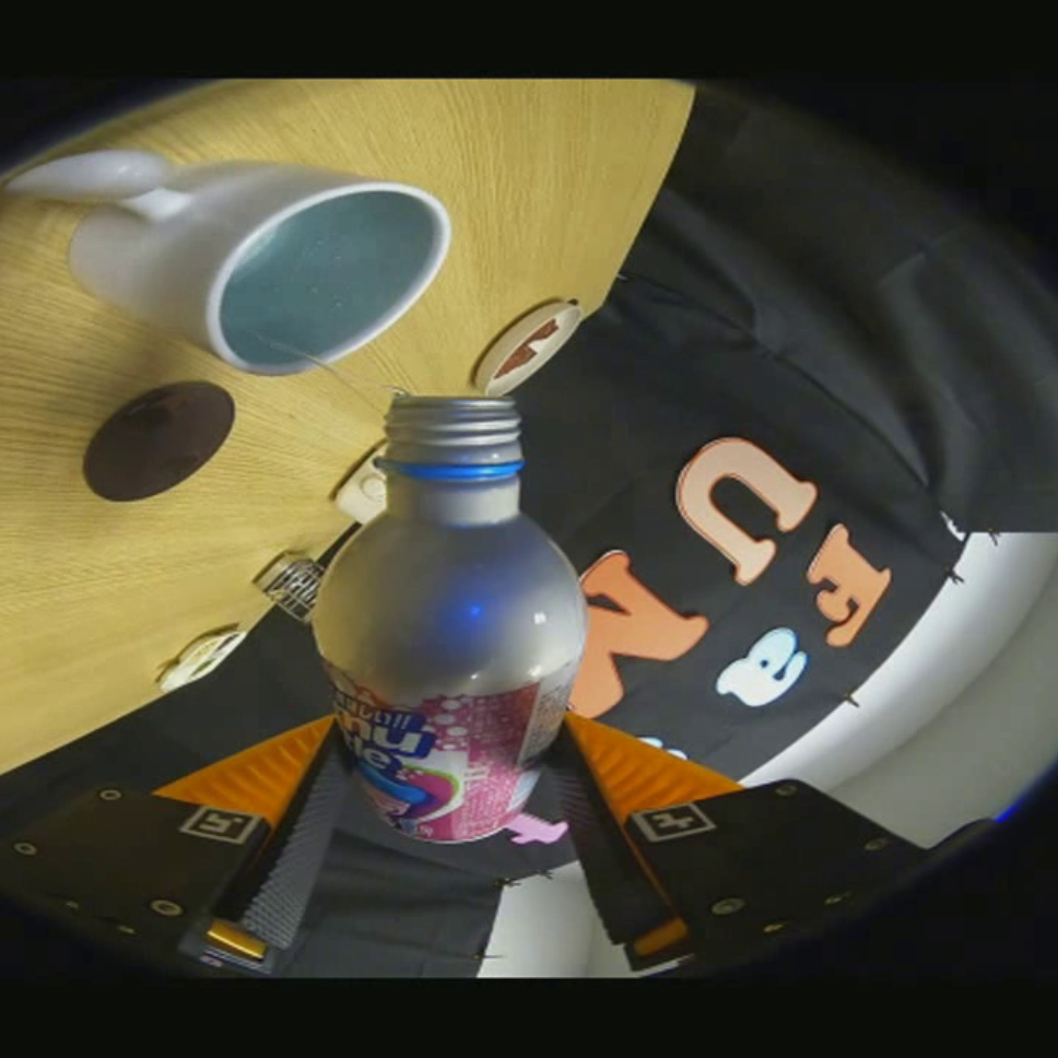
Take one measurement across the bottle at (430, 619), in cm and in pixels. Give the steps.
Real size ≈ 5.6 cm
Edges: (320, 650), (576, 580)
Size in the image = sqrt((576 - 320)^2 + (650 - 580)^2) = 265 px
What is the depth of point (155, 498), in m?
0.350
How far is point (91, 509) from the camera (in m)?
0.286
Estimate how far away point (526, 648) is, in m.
0.099
